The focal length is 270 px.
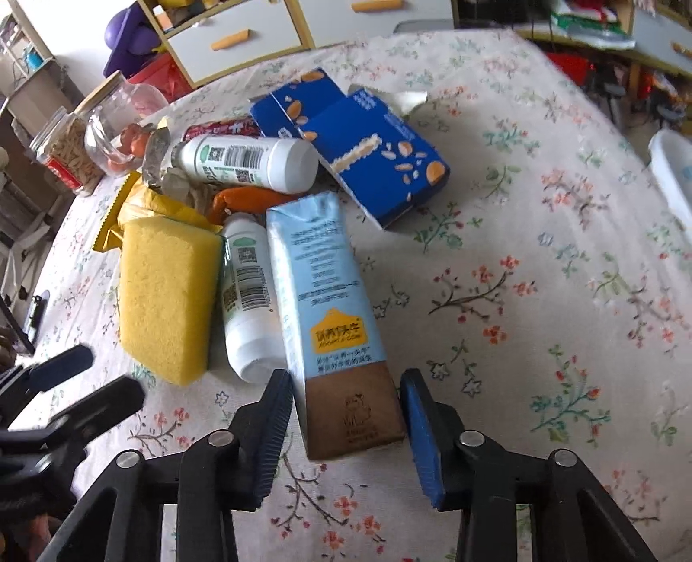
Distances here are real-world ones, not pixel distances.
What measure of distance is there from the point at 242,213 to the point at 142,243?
0.066 metres

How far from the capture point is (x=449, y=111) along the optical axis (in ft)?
0.732

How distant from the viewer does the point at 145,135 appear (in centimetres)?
29.7

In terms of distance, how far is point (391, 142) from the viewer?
0.552 feet

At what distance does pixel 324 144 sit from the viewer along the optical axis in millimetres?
176

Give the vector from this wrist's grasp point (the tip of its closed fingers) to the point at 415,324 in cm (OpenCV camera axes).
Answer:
(3.7, -1.8, 3.3)

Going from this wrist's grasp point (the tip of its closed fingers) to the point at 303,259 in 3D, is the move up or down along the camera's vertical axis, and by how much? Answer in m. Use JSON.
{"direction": "up", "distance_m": 0.050}

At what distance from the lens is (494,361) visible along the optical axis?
142 mm

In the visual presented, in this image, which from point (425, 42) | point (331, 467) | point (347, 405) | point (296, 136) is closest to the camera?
point (347, 405)

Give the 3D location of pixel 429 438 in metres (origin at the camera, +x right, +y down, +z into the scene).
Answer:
(0.024, 0.044, 0.079)

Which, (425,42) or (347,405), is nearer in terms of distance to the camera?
(347,405)

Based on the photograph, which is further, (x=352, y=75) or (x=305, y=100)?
(x=352, y=75)

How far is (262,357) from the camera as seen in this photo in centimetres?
13.3

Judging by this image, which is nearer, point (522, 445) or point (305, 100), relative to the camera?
point (522, 445)

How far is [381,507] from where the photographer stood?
0.123 meters

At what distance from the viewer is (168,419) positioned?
6.45 inches

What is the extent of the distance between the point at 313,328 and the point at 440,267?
0.090 metres

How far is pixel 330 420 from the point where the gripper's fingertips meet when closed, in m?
0.029

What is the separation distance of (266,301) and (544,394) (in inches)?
6.01

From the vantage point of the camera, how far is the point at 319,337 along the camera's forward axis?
11.9 centimetres

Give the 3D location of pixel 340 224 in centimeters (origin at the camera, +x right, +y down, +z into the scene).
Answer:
(-0.3, -3.1, 13.9)

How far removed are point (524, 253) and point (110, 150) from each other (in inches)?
19.36

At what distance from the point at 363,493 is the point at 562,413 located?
0.368 ft

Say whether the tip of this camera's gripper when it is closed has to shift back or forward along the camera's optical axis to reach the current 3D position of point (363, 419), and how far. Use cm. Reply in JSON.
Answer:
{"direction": "back", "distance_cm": 2.6}

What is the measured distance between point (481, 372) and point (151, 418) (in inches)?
8.51

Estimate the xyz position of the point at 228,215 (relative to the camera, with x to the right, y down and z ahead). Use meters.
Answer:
(-0.077, -0.049, 0.181)

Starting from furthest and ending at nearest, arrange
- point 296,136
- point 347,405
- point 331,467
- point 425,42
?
point 425,42
point 296,136
point 331,467
point 347,405
